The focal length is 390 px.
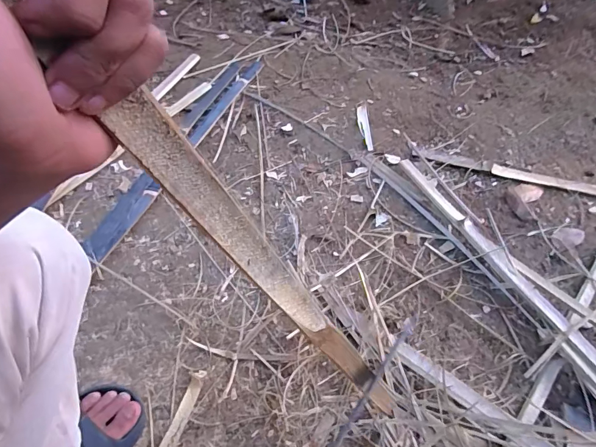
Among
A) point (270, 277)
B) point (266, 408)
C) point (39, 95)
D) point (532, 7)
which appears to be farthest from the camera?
point (532, 7)

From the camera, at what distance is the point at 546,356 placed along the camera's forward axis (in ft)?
2.206

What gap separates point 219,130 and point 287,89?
0.245m

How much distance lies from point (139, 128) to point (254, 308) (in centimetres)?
55.2

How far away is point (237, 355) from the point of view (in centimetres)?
65.6

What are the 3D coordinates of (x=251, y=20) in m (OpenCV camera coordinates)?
(-0.152, -0.663, 1.274)

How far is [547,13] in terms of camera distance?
1374mm

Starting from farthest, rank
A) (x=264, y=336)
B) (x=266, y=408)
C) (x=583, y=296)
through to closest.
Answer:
(x=583, y=296)
(x=264, y=336)
(x=266, y=408)

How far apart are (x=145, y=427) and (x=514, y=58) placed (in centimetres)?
140.9

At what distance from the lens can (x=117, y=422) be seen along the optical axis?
0.551 metres

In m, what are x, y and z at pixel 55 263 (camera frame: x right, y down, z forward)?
(-0.186, 0.031, 0.300)

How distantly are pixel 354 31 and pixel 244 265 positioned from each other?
1.229 meters

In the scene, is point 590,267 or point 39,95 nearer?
point 39,95

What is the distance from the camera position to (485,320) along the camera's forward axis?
0.733m

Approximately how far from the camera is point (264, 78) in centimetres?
107.7

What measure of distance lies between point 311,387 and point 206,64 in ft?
2.896

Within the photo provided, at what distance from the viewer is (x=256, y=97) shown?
1.032 m

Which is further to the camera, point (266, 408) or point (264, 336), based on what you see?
point (264, 336)

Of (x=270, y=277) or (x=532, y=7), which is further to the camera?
(x=532, y=7)

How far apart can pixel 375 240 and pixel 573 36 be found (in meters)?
1.141

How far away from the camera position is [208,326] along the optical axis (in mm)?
678

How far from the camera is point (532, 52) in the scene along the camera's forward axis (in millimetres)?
1273

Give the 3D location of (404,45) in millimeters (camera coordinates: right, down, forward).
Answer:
(350, -581, 1276)
